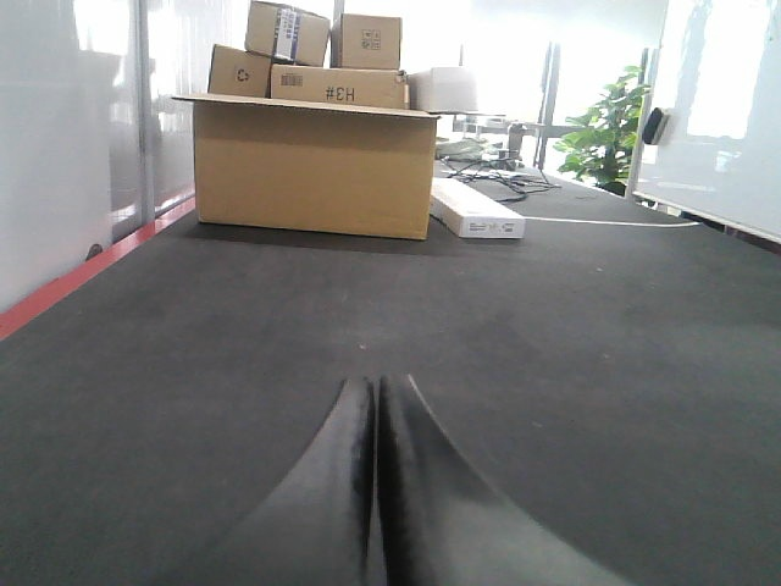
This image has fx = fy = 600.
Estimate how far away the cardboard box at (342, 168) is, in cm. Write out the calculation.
Real size: about 43.4 cm
Edge pixels: (194, 157), (430, 176)
Apparent size = sqrt((430 - 194)^2 + (176 - 157)^2) = 237 px
Distance from the camera = focal length * real size / apparent size = 600 * 43.4 / 237 = 109.9 cm
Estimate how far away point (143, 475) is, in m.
0.412
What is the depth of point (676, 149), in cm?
174.4
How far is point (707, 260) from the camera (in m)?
1.164
